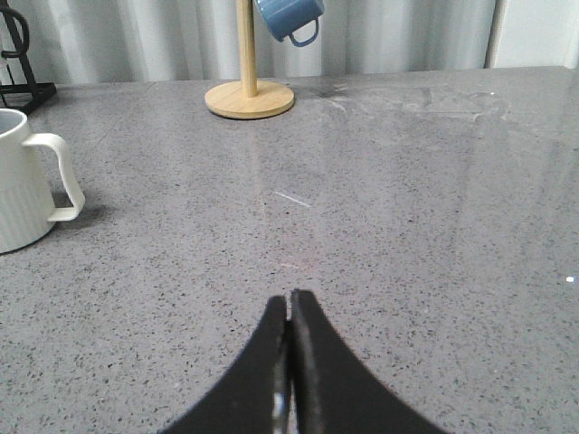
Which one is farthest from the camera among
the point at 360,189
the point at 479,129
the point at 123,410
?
the point at 479,129

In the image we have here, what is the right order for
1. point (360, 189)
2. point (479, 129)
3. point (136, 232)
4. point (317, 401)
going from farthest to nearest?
point (479, 129) → point (360, 189) → point (136, 232) → point (317, 401)

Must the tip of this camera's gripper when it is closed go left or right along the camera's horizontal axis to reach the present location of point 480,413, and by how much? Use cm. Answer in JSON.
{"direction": "right", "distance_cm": 9.8}

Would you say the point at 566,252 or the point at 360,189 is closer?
the point at 566,252

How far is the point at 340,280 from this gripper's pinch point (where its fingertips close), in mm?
211

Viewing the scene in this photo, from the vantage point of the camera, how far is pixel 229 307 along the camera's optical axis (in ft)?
0.997

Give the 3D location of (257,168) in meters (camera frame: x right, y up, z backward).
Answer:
(-0.031, 0.041, -0.474)

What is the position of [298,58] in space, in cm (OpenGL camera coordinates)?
(2.1, 25.0, -75.4)

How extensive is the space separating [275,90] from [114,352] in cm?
46.4

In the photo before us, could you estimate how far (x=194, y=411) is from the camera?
0.217ft

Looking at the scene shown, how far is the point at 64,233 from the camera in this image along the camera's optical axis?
0.383 meters

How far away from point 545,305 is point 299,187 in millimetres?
228

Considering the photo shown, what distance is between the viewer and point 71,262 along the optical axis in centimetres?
35.1

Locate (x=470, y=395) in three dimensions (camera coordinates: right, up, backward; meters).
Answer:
(0.100, -0.102, -0.243)

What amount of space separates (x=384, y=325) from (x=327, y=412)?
0.233 metres

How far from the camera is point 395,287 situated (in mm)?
315

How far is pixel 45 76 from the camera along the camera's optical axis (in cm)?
75.6

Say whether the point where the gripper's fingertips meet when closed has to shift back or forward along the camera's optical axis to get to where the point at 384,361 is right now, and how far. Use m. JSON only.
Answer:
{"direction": "forward", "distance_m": 0.147}

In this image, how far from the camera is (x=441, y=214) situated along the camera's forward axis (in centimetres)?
39.0

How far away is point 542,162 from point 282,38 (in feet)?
1.088

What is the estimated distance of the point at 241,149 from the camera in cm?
51.7

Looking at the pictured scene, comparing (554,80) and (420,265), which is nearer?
(420,265)

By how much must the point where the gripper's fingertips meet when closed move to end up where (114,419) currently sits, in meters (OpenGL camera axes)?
(-0.094, -0.081, -0.122)

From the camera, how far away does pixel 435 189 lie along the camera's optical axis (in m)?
0.426

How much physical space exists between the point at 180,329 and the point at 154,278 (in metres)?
0.059

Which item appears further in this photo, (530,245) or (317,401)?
(530,245)

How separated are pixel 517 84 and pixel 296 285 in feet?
1.791
